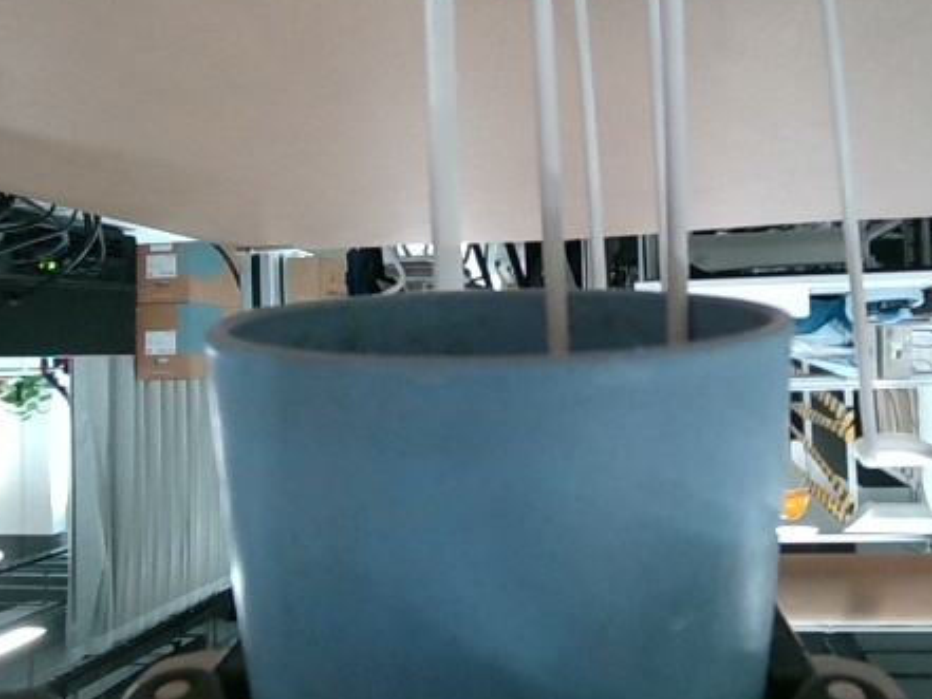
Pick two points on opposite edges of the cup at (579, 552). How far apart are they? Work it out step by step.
Actual size ≈ 6.3 cm
Edge pixels: (233, 552), (776, 552)
Size in pixels = 776 - 233 = 543 px
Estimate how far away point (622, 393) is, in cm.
7.8
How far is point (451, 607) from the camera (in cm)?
7.9
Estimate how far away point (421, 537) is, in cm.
7.8
